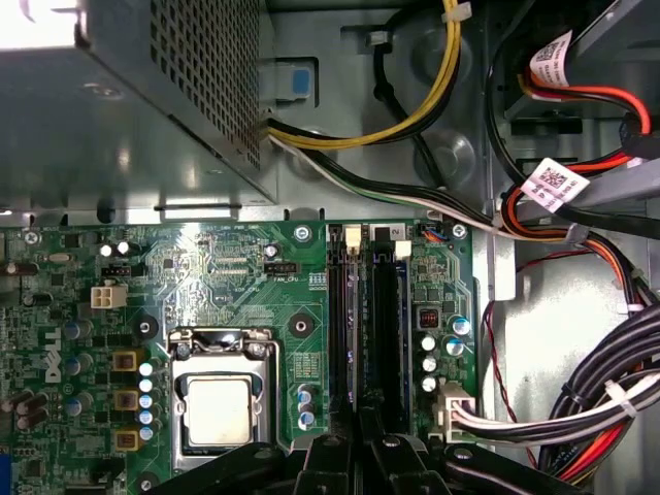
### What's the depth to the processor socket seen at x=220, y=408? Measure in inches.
7.4 inches

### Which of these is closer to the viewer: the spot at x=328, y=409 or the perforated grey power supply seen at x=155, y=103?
the perforated grey power supply seen at x=155, y=103

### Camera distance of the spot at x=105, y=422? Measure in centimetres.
19.5 centimetres

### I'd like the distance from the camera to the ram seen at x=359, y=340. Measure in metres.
0.178 metres

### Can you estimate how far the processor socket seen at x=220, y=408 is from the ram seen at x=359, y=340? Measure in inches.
2.8 inches

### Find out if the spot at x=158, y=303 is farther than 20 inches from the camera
no

